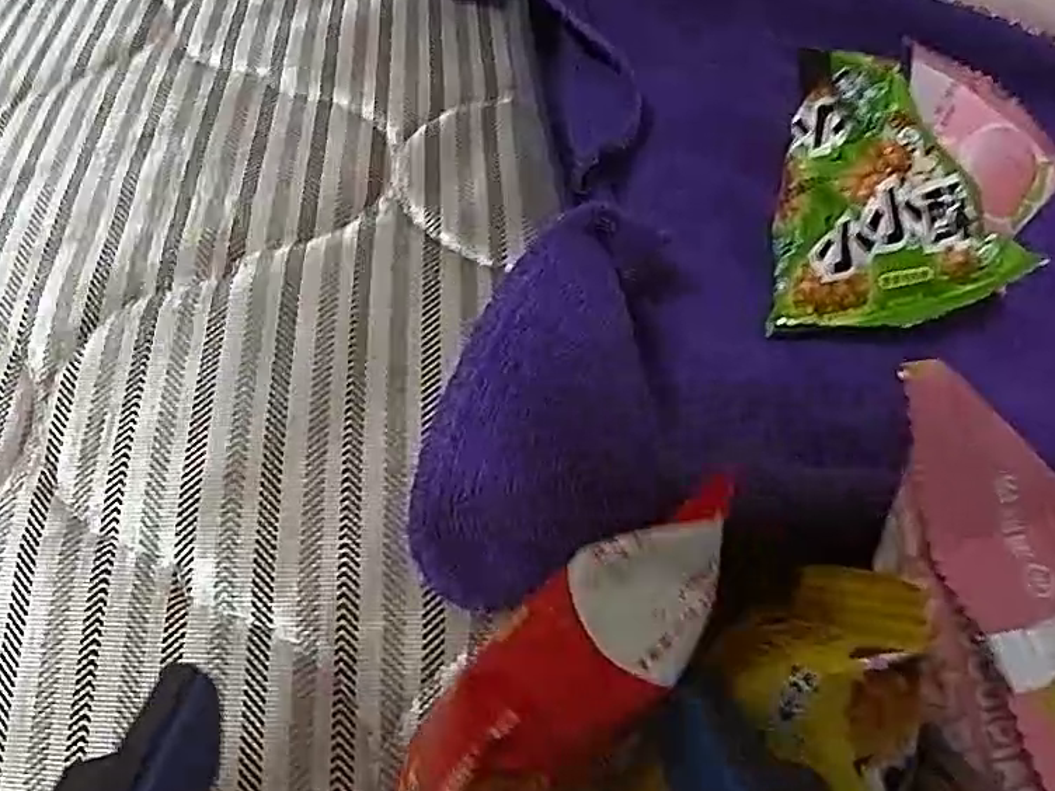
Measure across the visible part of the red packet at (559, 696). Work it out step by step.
True span ≈ 2.2 cm
Opposite edges: (494, 637), (614, 746)
Apparent span = √((614 - 494)² + (746 - 637)²) = 162 px
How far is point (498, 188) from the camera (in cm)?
21.4
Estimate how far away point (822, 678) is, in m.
0.104
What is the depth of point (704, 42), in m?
0.247
